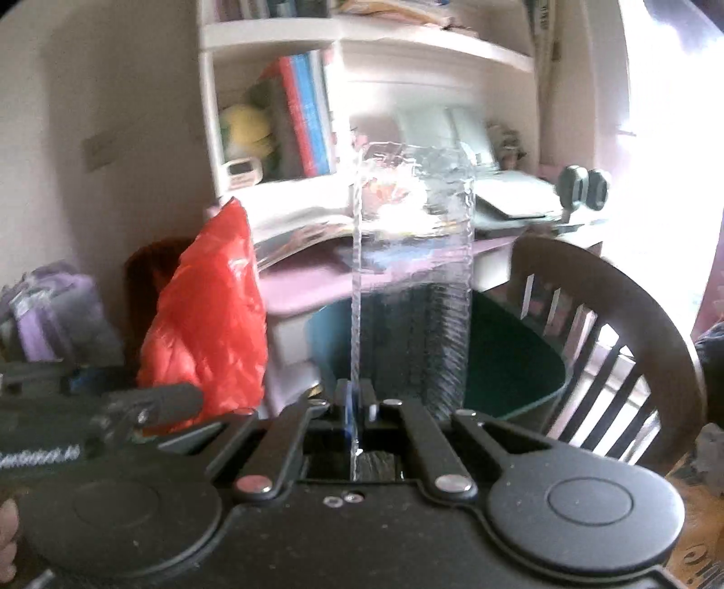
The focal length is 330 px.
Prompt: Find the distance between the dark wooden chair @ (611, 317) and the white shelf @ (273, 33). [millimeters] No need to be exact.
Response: About 774 millimeters.

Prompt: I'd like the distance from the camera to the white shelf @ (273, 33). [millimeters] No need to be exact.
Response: About 507 millimeters.

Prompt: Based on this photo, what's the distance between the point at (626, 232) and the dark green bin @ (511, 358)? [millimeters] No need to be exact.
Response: About 1101 millimeters.

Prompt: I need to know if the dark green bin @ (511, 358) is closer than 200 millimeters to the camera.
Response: No.

